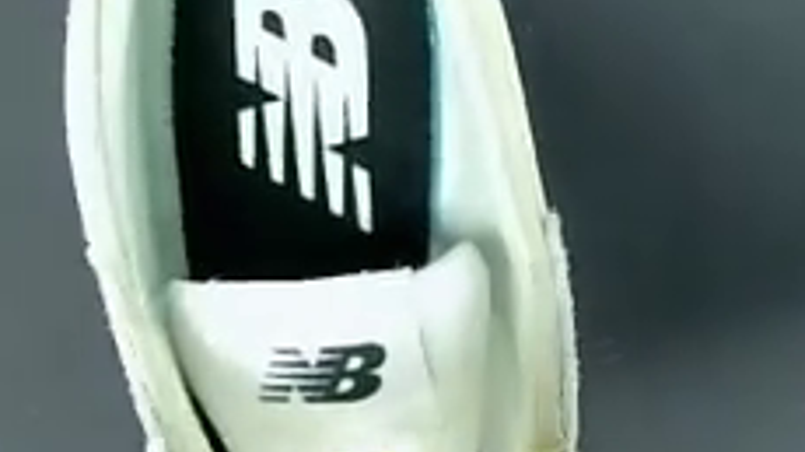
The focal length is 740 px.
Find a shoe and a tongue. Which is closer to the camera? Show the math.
Shoe: pixel (316, 222), depth ≈ 16.7 cm
Tongue: pixel (355, 369), depth ≈ 12.3 cm
Comparison: 12.3 < 16.7
Closer: tongue
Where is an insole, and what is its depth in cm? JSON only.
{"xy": [302, 5], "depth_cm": 15.8}
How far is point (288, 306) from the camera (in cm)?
12.2
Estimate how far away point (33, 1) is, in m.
0.196
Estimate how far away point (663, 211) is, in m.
0.213
